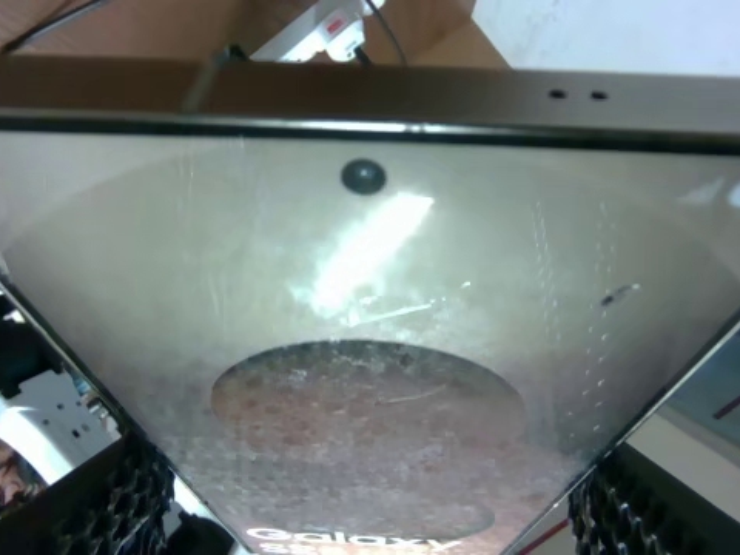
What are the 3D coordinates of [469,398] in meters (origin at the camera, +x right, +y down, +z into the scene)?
(0.015, 0.019, 0.077)

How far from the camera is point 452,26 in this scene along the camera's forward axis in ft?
3.239

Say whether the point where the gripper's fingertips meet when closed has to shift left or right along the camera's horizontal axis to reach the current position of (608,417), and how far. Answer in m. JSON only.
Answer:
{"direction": "right", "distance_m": 0.038}

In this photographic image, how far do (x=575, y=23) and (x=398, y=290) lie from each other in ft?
2.710

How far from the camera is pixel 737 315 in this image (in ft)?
0.199

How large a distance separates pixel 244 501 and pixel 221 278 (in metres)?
0.069

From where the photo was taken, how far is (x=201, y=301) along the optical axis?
64 mm

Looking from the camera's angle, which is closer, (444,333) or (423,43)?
(444,333)

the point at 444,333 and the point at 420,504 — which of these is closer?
the point at 444,333

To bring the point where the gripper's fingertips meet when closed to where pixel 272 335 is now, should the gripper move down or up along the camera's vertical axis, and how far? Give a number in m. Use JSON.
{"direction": "up", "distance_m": 0.026}

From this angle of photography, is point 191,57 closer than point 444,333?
No

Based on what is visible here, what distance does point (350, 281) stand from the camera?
6.0cm

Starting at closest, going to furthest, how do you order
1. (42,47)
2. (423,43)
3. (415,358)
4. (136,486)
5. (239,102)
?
(239,102), (415,358), (136,486), (42,47), (423,43)

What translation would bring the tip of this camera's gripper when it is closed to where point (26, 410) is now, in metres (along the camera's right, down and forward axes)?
(-0.297, 0.082, 0.337)

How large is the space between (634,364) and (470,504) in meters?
0.053

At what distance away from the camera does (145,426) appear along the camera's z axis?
0.088m

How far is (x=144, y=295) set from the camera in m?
0.064

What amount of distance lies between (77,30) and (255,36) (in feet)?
0.678

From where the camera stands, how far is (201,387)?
0.078 m

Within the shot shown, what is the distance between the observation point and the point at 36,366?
45.9cm

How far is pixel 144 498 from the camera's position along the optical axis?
0.307 ft

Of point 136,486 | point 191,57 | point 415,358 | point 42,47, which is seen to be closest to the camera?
point 415,358

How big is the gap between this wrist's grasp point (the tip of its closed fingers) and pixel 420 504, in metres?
0.020

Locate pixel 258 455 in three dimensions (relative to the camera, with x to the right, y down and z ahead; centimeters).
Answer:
(-2.1, 3.3, 9.3)

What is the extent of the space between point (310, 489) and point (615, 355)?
66mm

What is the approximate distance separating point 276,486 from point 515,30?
0.981 m

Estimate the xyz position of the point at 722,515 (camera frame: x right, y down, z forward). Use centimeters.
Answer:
(4.5, 3.0, 6.3)
